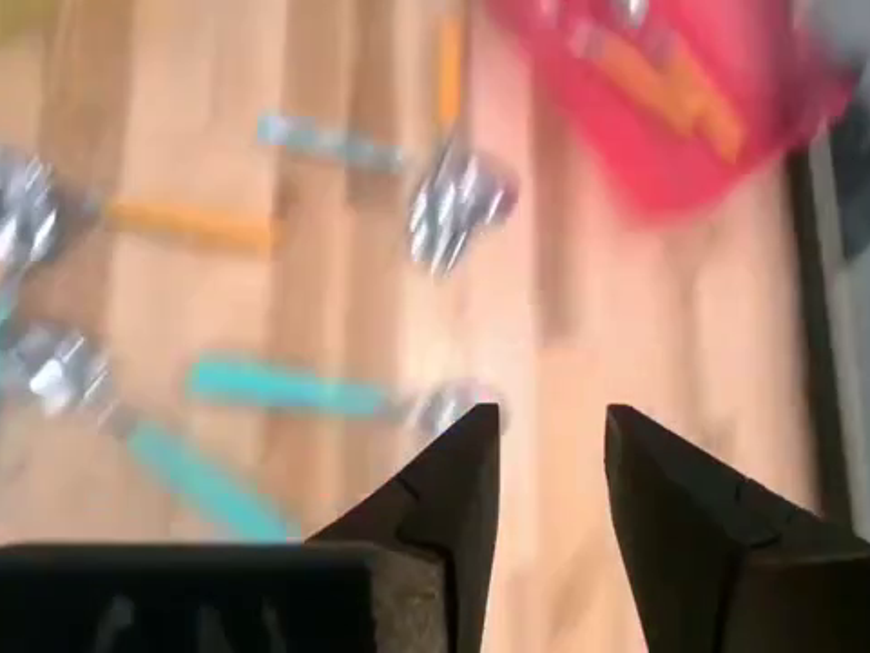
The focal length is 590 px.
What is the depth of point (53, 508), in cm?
31.0
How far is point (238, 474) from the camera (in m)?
0.34
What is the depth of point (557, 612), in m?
0.38
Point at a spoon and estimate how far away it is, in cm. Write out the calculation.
Location: (57, 369)
Edge pixels: (3, 334), (287, 519)
Size in pixels = √((287 - 3)² + (519 - 334)²) = 339 px
True size ≈ 18.2 cm
Depth = focal length × true size / size in pixels = 590 × 18.2 / 339 = 31.7 cm
